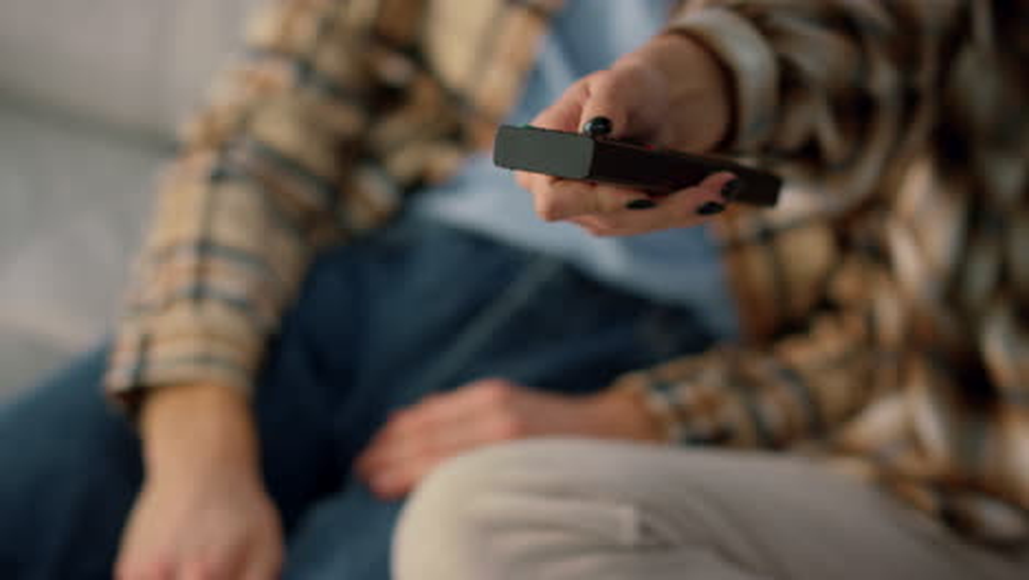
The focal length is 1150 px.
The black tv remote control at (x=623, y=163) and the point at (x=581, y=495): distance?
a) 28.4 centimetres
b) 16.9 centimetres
a
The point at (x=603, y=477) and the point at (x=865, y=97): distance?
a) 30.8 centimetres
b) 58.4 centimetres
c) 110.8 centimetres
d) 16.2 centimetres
a
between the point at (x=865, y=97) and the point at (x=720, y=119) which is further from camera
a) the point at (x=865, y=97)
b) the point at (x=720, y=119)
a
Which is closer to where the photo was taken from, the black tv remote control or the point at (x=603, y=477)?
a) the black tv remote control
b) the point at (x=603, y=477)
a
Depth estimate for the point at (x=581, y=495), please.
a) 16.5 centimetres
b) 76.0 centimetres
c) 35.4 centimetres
b
